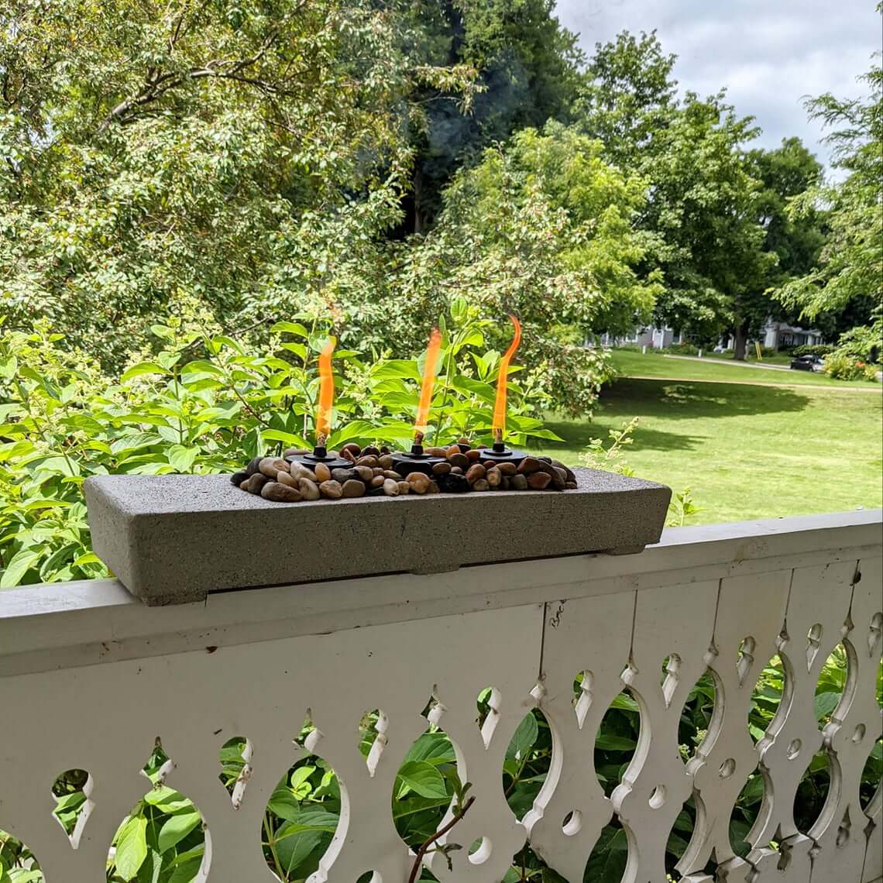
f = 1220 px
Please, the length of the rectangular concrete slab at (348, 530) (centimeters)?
Looks like 62.1 centimeters.
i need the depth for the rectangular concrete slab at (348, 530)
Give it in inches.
Approximately 52.3 inches.
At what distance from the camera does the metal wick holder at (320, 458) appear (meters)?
Roughly 1.410 meters from the viewpoint.
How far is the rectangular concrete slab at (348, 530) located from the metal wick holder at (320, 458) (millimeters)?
About 120 millimeters.
